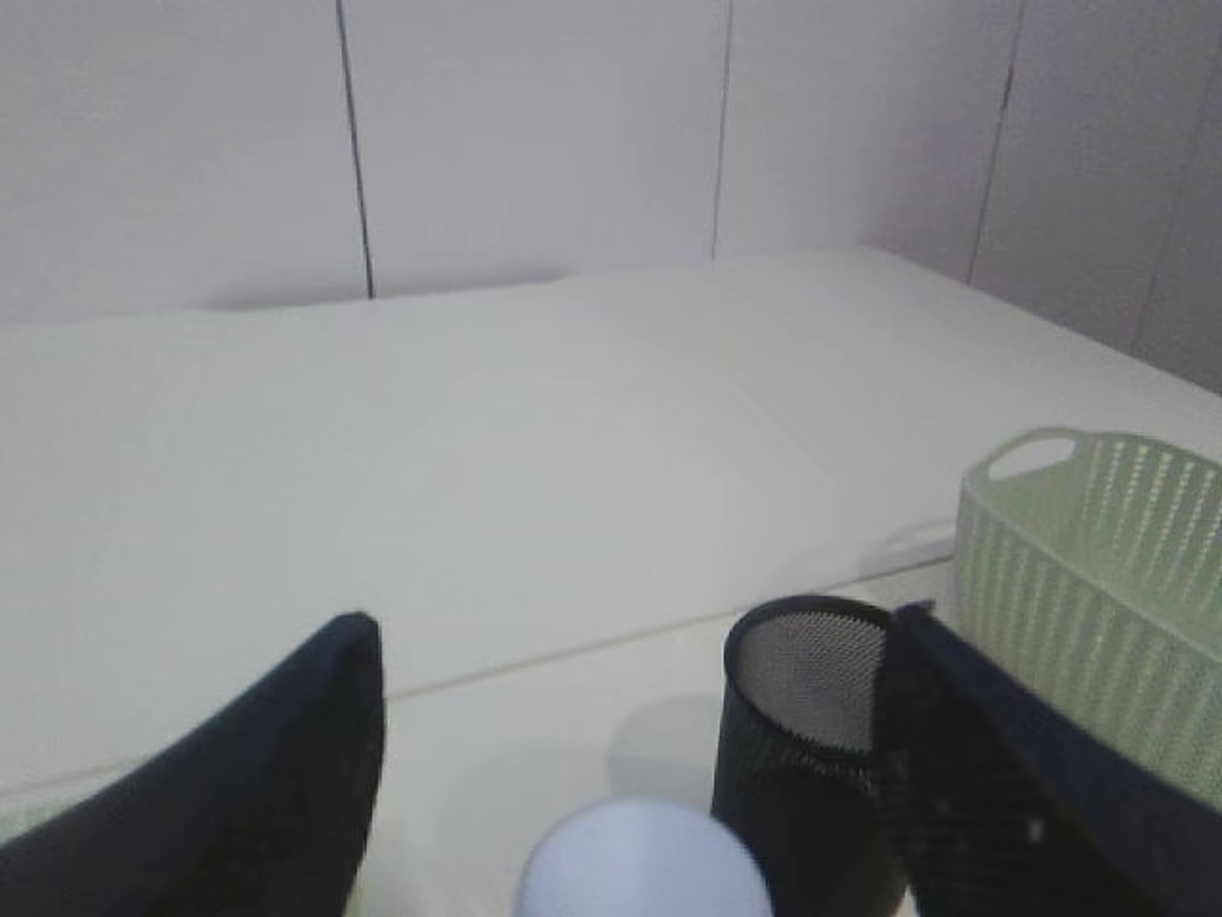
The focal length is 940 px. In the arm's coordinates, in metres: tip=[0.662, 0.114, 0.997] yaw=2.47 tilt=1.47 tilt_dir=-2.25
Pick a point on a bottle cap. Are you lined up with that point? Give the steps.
Bottle cap: at (638, 879)
Where the gripper would land, going straight down: (610, 888)
Offset right in the picture ≈ 0.004 m
Offset up in the picture ≈ 0.002 m
Picture right, in the arm's axes = (cos(yaw), sin(yaw)) = (cos(2.47), sin(2.47)) = (-0.783, 0.622)
Picture up, in the arm's axes = (-sin(yaw), cos(yaw)) = (-0.622, -0.783)
Move = offset right * picture right + offset up * picture up = 0.004 * (-0.783, 0.622) + 0.002 * (-0.622, -0.783) = (-0.004, 0.001) m
Target = tip + move = (0.662, 0.114) + (-0.004, 0.001) = (0.658, 0.115) m
Length of the move = sqrt((-0.004)^2 + 0.001^2) = 0.004 m
Lined up (within 0.02 m)? 0.004 < 0.02, so yes
